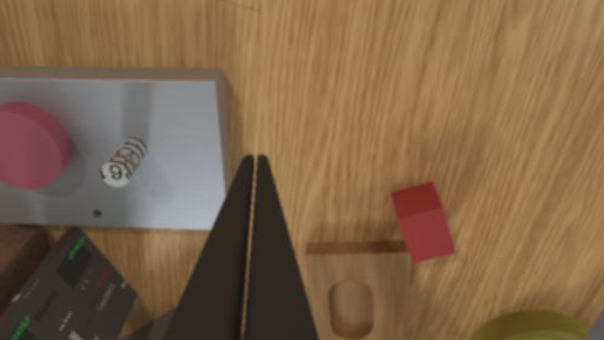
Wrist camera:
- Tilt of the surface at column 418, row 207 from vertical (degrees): 1
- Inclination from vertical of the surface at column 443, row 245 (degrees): 90
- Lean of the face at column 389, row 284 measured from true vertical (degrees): 90
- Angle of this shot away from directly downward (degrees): 33
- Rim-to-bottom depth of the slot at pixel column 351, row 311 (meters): 0.007
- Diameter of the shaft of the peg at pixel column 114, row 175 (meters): 0.015
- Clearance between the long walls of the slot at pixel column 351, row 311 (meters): 0.031
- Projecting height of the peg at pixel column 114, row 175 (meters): 0.027
